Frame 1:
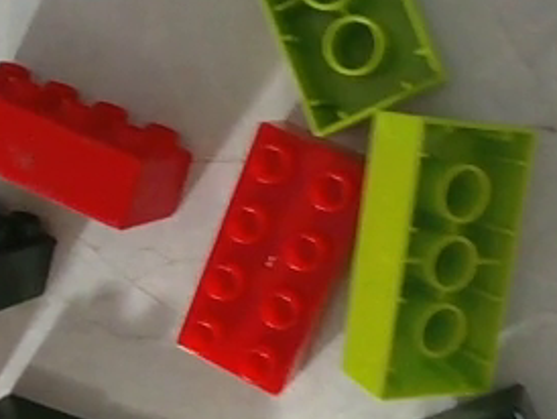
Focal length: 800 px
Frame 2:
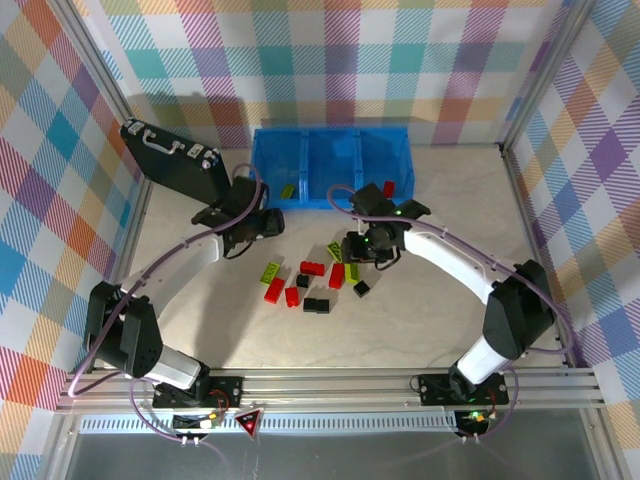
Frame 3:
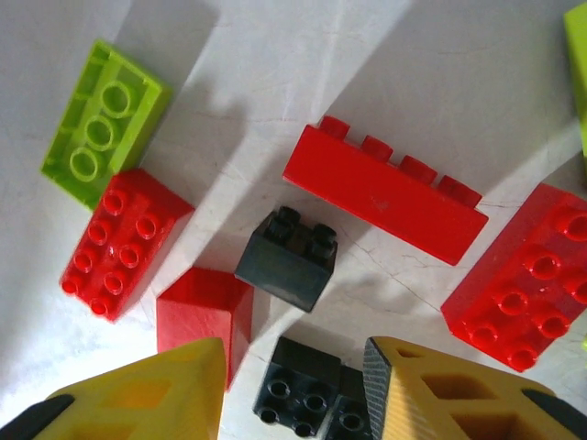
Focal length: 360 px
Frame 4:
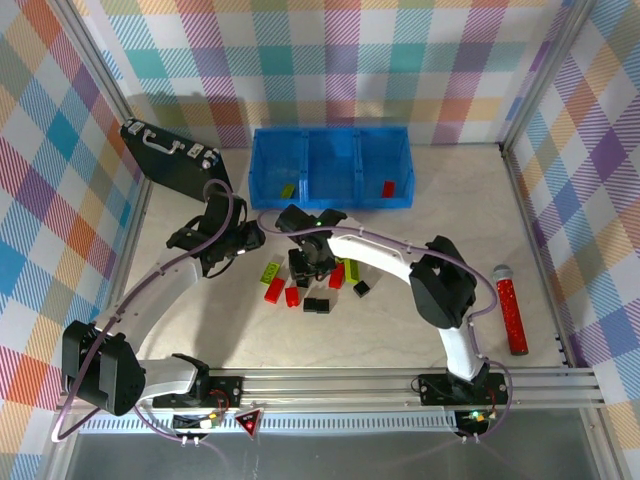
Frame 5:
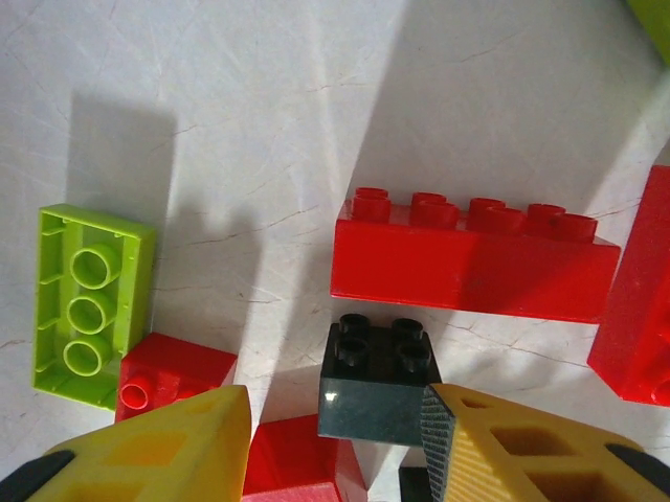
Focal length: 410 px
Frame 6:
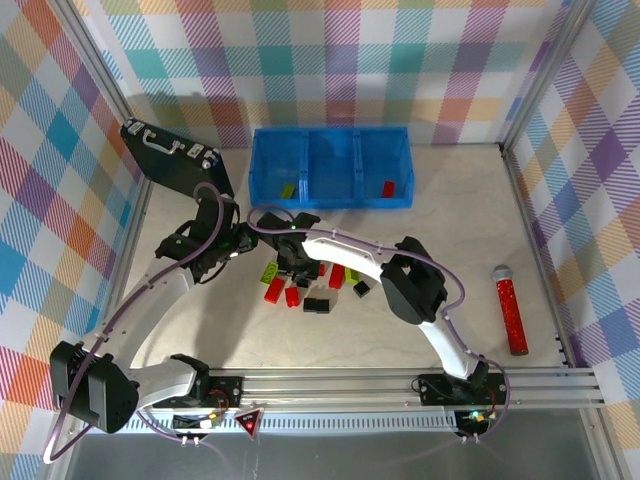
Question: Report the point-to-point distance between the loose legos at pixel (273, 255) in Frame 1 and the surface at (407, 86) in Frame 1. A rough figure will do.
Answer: About 5 cm apart.

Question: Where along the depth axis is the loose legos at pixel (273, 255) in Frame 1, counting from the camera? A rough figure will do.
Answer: It's about 20 cm away.

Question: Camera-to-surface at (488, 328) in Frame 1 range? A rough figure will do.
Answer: 19 cm.

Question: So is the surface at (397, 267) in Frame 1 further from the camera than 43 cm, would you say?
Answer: No

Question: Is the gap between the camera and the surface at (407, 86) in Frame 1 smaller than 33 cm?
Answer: Yes

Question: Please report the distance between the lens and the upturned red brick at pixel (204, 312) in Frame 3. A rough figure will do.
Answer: Maybe 14 cm.

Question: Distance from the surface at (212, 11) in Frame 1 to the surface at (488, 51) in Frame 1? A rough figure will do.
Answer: It comes to 7 cm.

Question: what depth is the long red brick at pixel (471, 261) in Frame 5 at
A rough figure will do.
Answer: The camera is 9 cm from the long red brick at pixel (471, 261) in Frame 5.

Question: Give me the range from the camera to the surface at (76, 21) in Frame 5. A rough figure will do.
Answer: I'd say 12 cm.

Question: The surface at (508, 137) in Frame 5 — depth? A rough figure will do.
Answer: I'd estimate 11 cm.

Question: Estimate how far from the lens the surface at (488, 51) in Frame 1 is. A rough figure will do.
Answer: Roughly 20 cm.

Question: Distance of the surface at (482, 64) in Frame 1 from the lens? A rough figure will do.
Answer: Maybe 20 cm.

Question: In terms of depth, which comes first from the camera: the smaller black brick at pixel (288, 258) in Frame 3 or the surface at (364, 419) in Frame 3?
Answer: The smaller black brick at pixel (288, 258) in Frame 3 is nearer the lens.

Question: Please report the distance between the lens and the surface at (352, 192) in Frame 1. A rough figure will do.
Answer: Roughly 19 cm from the viewpoint.

